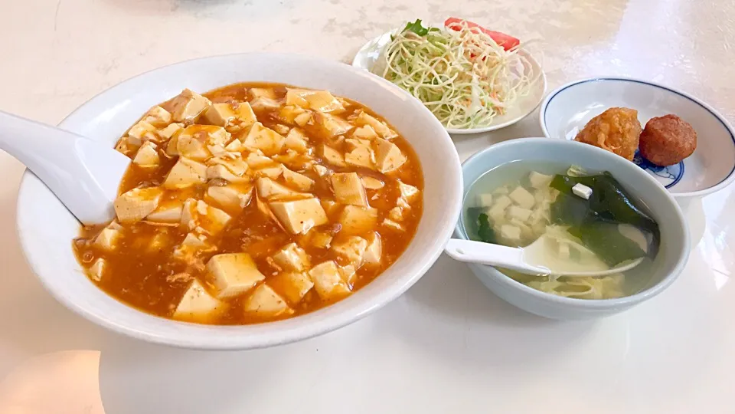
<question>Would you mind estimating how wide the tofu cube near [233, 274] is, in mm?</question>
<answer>27 millimeters</answer>
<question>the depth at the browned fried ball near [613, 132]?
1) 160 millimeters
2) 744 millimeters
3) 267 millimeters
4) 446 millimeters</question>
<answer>4</answer>
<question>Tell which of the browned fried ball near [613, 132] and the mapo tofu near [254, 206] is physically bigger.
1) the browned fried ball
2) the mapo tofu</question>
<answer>2</answer>
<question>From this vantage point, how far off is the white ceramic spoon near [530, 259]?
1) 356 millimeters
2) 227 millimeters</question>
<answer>1</answer>
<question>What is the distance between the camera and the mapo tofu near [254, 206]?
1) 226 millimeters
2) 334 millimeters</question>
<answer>2</answer>
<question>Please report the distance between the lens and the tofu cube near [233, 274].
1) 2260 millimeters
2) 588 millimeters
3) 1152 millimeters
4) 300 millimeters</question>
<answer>4</answer>
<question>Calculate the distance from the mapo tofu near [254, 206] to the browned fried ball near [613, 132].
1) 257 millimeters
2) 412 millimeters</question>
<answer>1</answer>
